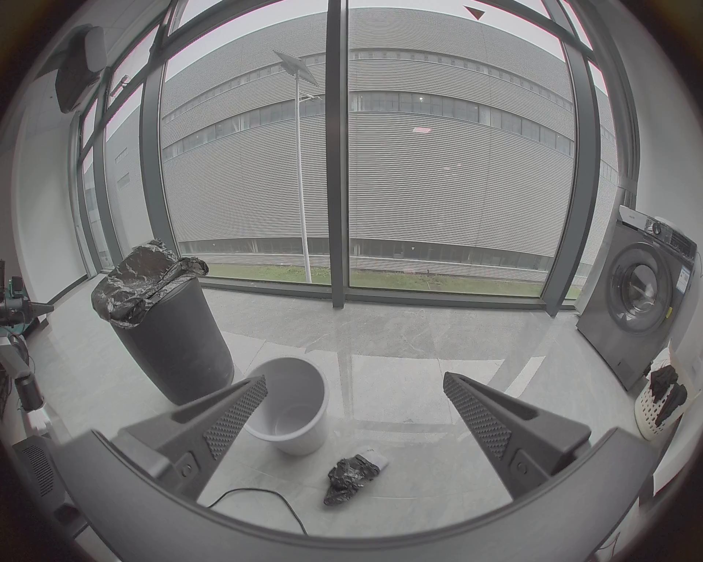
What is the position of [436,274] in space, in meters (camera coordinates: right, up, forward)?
(0.460, 0.038, 0.976)

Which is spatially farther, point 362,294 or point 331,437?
point 362,294

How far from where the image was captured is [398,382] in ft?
2.085

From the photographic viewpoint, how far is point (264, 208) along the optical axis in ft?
3.138

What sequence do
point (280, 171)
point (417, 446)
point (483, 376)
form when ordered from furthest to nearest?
point (280, 171)
point (483, 376)
point (417, 446)

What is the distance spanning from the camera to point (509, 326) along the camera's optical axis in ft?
2.635

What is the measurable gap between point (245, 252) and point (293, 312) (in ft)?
1.706

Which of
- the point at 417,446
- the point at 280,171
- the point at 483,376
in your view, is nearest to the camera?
the point at 417,446

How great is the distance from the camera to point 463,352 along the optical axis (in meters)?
0.712

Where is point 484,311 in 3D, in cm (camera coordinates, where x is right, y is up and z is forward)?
(73.7, -16.6, 92.2)

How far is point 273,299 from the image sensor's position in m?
1.098

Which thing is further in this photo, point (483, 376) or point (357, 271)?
point (357, 271)

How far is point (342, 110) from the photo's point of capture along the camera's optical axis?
2.154 feet

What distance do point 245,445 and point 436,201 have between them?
3.923ft

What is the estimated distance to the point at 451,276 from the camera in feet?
3.169

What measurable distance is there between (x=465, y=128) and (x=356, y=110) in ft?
1.631

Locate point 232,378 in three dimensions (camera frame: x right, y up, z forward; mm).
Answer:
(-469, -377, 622)

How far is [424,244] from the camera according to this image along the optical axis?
917 millimetres

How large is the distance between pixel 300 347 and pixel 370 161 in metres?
0.885

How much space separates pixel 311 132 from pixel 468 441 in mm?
1353

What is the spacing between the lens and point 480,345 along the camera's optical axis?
2.395 feet

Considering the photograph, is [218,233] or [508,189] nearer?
[508,189]

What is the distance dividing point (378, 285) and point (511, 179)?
0.900m
